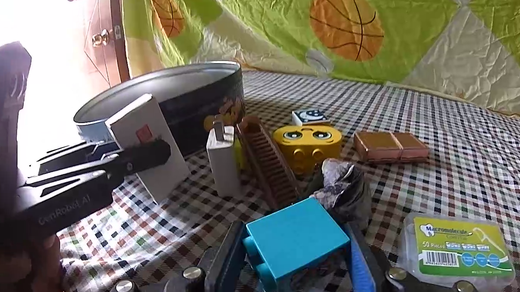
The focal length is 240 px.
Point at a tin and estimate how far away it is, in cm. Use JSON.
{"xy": [197, 100], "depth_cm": 22.6}
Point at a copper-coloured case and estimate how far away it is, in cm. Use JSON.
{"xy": [391, 146], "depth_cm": 22.3}
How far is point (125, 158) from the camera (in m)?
0.127
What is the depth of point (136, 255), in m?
0.137
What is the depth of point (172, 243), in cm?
14.8
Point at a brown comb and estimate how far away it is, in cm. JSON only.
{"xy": [271, 166], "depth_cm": 18.3}
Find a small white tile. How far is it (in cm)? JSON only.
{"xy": [310, 115], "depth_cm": 25.4}
